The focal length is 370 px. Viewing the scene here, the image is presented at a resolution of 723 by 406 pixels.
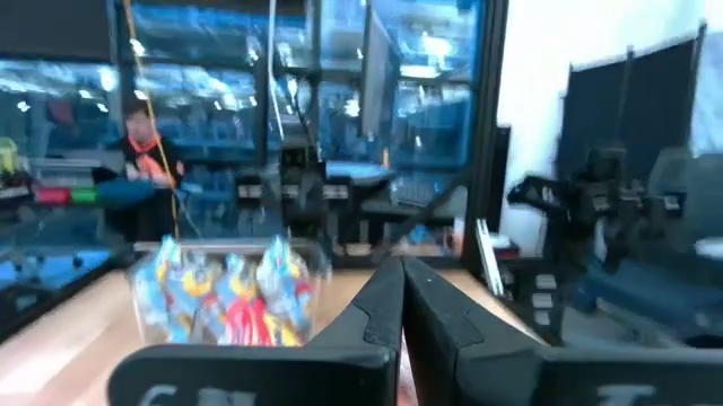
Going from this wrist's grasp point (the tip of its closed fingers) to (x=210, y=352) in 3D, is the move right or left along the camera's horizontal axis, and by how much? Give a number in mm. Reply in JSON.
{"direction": "left", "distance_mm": 25}

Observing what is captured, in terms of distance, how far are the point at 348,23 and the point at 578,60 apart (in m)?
1.771

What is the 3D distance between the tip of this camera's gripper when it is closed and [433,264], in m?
0.742

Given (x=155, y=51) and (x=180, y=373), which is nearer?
(x=180, y=373)

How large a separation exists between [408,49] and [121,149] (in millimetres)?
2109

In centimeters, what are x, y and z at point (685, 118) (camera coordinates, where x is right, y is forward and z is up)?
(178.1, 201.1, 49.0)

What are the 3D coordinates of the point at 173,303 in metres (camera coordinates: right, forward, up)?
(-0.239, 0.454, -0.122)

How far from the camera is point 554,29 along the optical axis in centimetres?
275.0

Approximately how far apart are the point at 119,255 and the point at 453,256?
2.323 ft

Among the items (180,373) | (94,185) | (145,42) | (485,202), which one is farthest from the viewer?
(145,42)

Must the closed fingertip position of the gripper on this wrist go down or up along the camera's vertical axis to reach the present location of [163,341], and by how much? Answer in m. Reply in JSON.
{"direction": "down", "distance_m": 0.154}

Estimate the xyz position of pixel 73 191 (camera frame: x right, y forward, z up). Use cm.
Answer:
(-175.3, 218.0, 9.5)

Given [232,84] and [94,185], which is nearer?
[94,185]

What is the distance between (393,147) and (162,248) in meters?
2.169

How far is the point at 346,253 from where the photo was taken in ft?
2.694

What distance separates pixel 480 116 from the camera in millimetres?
754

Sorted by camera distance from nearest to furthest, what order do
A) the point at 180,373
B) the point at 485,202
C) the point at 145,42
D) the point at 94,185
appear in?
the point at 180,373 < the point at 485,202 < the point at 94,185 < the point at 145,42

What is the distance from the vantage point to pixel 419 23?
2.533 meters

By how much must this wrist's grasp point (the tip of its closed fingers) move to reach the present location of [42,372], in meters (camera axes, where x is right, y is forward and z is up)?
(-0.363, 0.287, -0.163)

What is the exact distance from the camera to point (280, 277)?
1.580 feet

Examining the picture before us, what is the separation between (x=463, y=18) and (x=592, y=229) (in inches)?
89.57

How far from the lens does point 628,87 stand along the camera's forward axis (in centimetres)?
236.3

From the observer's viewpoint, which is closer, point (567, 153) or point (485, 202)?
point (485, 202)

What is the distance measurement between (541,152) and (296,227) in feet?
9.169

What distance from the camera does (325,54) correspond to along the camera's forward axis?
2503mm

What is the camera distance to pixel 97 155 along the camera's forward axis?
8.095ft

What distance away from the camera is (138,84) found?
8.197ft
